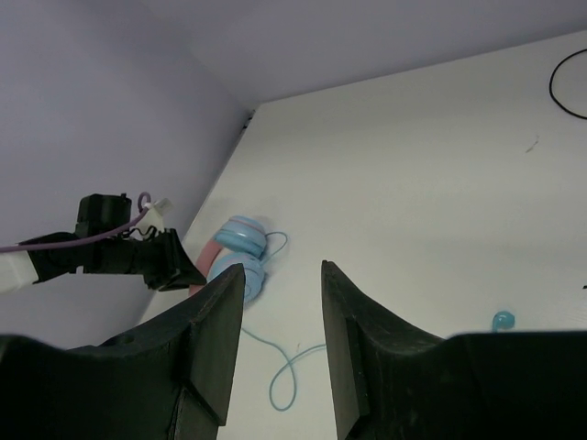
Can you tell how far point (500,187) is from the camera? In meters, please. About 0.426 m from the camera.
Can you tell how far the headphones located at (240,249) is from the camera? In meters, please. About 0.594 m from the camera.
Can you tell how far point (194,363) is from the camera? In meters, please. About 0.076 m from the camera.
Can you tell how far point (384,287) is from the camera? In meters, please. About 0.454 m from the camera.
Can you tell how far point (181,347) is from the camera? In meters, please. About 0.070 m from the camera.
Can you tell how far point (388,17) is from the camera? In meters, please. About 0.573 m from the camera.
